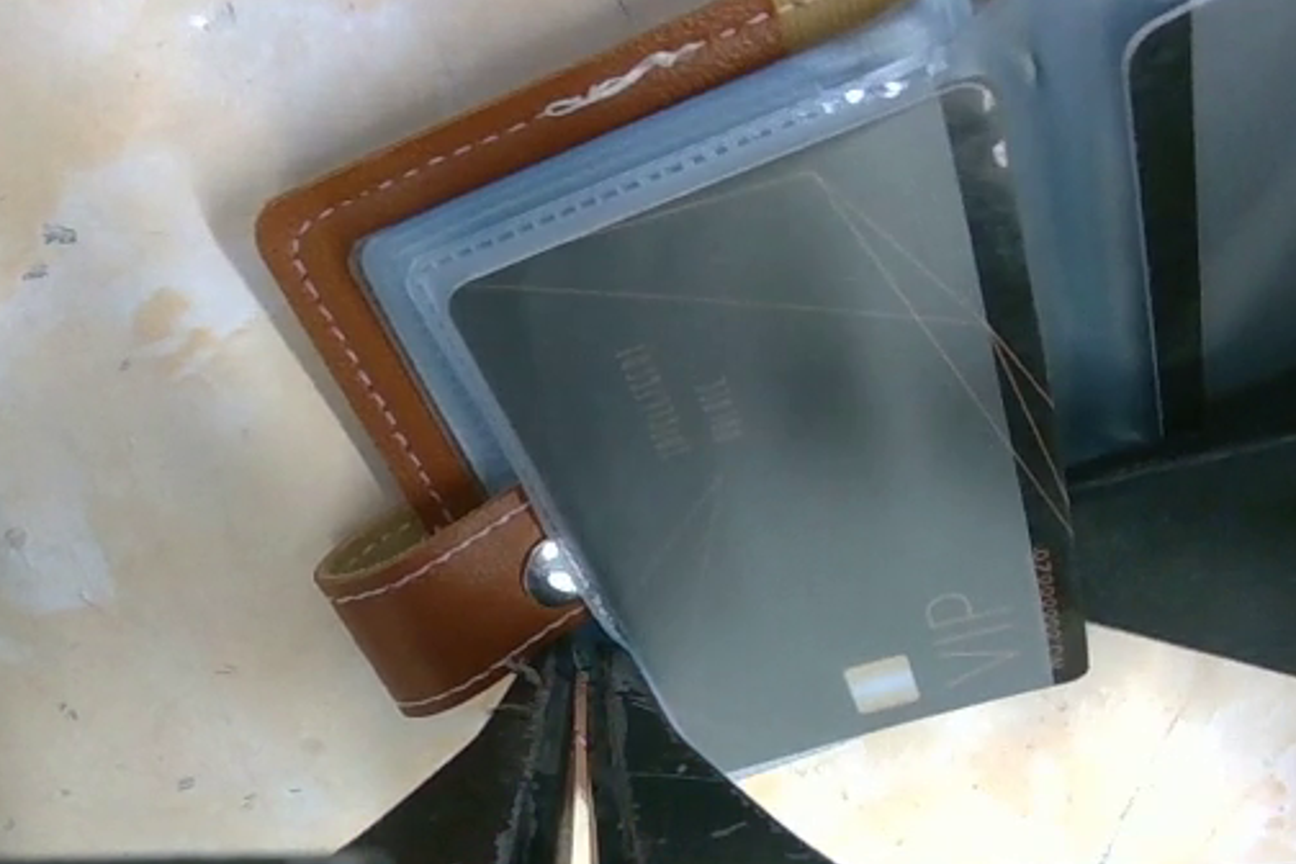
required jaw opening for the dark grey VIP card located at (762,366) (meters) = 0.06
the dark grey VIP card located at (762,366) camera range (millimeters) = 127
